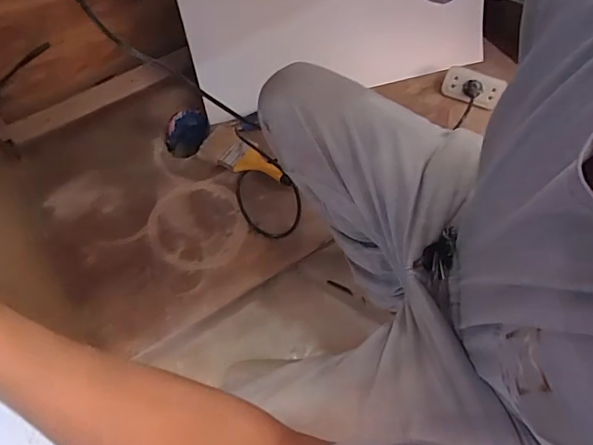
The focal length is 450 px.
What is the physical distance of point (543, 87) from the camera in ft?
0.786

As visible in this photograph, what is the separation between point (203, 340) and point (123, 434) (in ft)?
1.760

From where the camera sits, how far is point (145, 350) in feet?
2.304

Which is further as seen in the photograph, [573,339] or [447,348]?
[447,348]

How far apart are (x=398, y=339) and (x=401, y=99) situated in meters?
0.601

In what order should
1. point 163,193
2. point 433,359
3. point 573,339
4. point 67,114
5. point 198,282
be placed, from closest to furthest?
1. point 573,339
2. point 433,359
3. point 198,282
4. point 163,193
5. point 67,114

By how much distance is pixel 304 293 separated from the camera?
0.850m

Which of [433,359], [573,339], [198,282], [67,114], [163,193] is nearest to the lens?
[573,339]

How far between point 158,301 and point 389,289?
1.191 ft

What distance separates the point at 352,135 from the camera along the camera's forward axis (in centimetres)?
51.2

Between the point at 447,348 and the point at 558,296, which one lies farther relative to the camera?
the point at 447,348

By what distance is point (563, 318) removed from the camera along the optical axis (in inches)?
8.30

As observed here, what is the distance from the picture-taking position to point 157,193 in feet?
2.723

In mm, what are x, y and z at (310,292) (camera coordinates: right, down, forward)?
(26, 131, 853)

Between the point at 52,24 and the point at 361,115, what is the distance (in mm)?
648

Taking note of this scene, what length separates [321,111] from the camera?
0.509 metres

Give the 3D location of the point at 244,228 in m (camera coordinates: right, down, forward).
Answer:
(-0.091, 0.009, 0.788)

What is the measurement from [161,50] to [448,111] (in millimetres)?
612

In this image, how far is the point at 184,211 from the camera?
79.6 cm

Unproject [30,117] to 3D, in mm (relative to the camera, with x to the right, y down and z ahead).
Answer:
(-526, -208, 882)

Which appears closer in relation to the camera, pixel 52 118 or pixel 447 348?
pixel 447 348

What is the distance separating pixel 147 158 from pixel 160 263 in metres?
0.231

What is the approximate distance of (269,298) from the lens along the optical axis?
2.743 ft
